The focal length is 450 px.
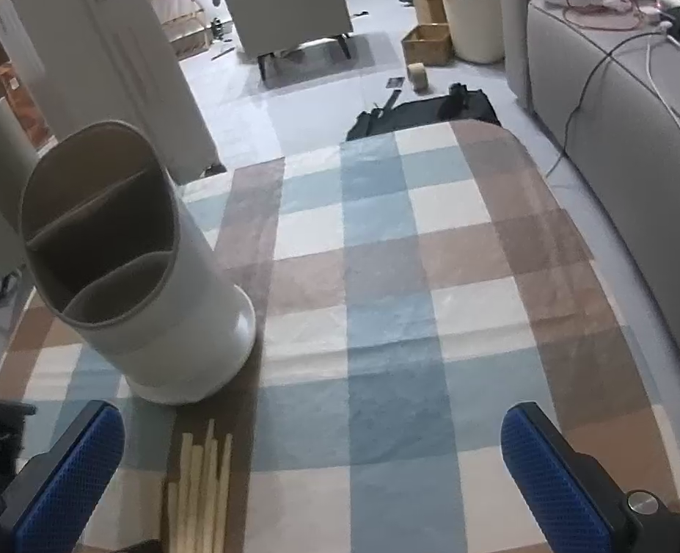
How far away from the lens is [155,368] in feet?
0.882

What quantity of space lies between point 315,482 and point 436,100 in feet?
3.202

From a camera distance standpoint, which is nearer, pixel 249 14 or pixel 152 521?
pixel 152 521

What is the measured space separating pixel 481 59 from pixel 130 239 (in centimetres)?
141.7

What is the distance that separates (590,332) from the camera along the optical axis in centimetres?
27.2

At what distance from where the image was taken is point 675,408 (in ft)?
1.646

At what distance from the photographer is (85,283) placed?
0.266 metres

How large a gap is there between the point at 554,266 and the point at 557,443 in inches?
10.16

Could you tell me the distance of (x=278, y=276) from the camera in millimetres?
378

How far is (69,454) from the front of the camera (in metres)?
0.079

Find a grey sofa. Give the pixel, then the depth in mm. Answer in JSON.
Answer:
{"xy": [659, 192], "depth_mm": 504}

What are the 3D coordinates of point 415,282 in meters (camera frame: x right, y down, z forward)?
(0.057, 0.004, 0.339)

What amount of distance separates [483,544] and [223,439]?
17.8 cm

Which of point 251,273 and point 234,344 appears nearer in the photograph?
point 234,344

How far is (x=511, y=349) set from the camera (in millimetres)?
281

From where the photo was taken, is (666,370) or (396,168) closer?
(396,168)

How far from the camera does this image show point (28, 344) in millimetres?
398

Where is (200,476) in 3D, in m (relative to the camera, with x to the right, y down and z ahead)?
(-0.090, 0.131, 0.265)
